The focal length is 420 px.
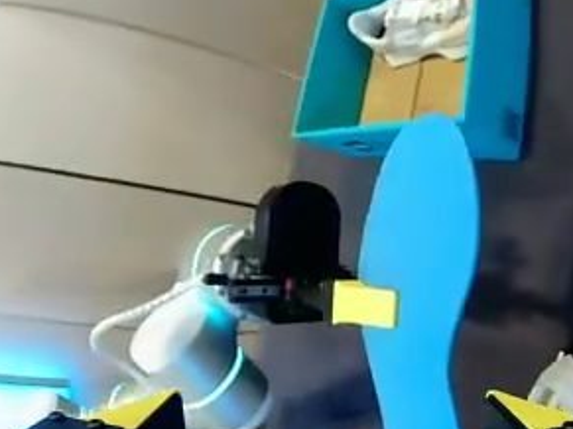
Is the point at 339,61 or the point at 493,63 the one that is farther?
the point at 339,61

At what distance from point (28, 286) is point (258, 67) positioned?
146.1cm

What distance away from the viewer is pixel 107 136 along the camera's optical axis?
4.902ft

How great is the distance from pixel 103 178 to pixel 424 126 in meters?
1.446

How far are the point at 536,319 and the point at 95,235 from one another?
1529 mm

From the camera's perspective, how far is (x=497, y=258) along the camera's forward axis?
0.499 meters

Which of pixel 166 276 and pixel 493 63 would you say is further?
pixel 166 276

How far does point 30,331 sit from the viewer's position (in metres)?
1.616

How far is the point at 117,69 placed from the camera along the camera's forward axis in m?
1.564

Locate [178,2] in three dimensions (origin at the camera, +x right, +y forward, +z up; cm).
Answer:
(-50.0, 163.5, 94.2)

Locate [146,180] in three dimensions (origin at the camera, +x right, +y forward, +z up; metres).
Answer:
(-0.545, 1.551, 0.139)

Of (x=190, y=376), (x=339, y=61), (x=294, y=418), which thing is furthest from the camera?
(x=294, y=418)

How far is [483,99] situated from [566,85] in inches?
5.49

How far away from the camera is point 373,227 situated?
25.7 centimetres

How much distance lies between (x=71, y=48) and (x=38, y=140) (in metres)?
0.429

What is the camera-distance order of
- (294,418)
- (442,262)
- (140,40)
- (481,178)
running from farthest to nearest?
(140,40) > (294,418) > (481,178) > (442,262)

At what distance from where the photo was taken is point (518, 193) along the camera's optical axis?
1.590 feet

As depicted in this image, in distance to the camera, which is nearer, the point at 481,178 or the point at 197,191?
the point at 481,178

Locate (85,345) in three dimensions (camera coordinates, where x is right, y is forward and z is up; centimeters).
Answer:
(-97.8, 175.1, -59.8)

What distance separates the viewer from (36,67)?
53.80 inches

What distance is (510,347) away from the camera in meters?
0.453

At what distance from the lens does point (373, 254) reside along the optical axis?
9.97 inches

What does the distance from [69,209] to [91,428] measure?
1.576m
